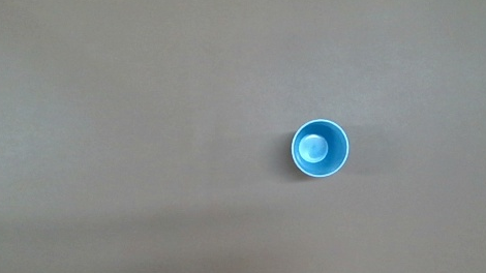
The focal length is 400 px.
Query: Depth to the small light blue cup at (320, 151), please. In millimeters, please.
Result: 635
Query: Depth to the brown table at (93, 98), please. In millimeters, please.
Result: 651
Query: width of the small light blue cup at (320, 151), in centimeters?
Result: 8.8
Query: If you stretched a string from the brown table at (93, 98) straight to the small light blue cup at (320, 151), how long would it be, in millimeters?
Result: 378
